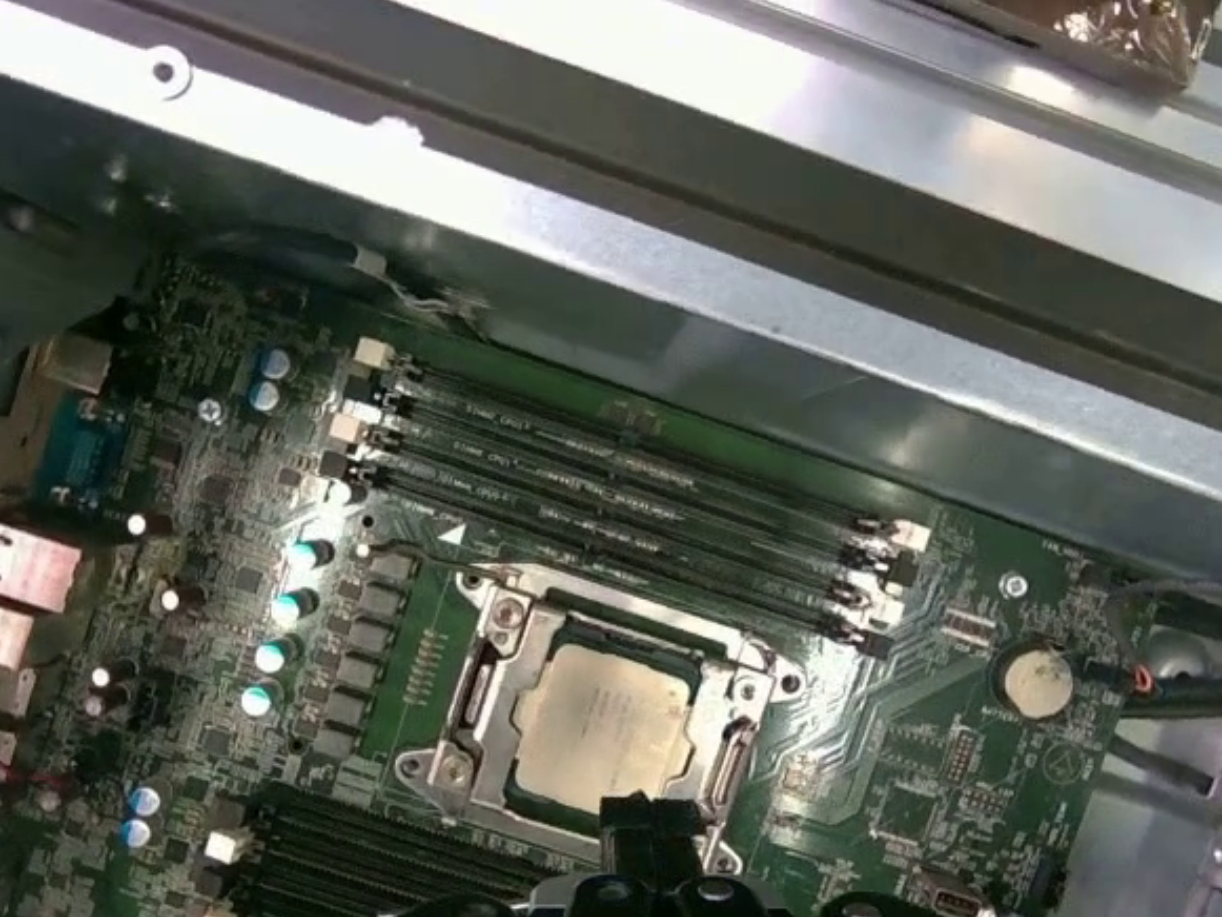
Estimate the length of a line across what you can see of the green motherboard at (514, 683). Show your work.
True size ≈ 29.7 cm
Opposite edges: (48, 626), (1100, 756)
Size in pixels = sqrt((1100 - 48)^2 + (756 - 626)^2) = 1060 px
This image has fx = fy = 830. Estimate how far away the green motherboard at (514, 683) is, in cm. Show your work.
Depth = focal length * true size / size in pixels = 830 * 29.7 / 1060 = 23.3 cm
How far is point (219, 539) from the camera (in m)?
0.233
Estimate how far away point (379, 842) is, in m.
0.235
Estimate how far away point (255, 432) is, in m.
0.232
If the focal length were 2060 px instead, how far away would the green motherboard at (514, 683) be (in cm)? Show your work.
Depth = focal length * true size / size in pixels = 2060 * 29.7 / 1060 = 57.7 cm
